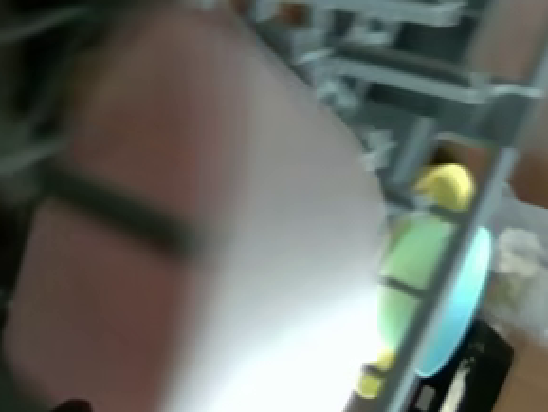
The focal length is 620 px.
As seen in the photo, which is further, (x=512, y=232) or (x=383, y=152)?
(x=512, y=232)

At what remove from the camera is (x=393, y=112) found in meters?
0.307

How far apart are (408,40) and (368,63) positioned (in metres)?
0.058

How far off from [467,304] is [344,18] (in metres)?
0.287

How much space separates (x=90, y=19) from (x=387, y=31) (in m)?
0.176

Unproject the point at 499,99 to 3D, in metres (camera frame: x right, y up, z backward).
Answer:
(0.108, 0.051, -0.288)

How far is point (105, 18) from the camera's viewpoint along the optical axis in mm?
192

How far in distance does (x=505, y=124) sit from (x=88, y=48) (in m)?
0.189

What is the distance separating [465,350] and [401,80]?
565mm

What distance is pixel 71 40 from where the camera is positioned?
0.186 metres

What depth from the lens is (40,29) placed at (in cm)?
17.8

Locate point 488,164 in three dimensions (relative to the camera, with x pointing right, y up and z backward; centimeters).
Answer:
(9.9, 1.9, -27.9)

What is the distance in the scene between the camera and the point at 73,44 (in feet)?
0.611

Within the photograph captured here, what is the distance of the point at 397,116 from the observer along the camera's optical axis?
0.305m

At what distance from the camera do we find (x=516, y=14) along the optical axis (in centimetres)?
29.6

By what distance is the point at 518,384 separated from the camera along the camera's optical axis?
1089mm

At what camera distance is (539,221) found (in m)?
0.597

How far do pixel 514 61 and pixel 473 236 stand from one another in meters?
0.088

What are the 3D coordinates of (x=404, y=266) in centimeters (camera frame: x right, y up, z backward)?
(6.2, -2.9, -28.8)
